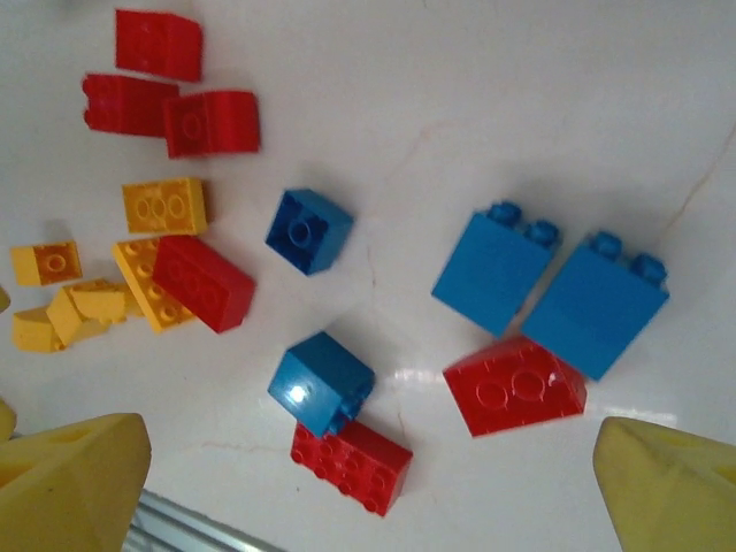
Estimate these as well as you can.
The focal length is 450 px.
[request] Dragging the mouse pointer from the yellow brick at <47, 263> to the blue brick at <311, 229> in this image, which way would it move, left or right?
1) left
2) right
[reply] 2
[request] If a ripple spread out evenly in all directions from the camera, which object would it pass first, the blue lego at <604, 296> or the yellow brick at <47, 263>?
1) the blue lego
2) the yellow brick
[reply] 1
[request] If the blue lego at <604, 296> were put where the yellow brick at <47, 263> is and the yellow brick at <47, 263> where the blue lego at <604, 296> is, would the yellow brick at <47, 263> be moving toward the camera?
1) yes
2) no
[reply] 1
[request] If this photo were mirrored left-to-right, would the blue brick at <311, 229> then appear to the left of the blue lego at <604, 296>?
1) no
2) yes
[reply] 1
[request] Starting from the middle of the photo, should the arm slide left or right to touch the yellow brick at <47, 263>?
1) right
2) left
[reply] 2
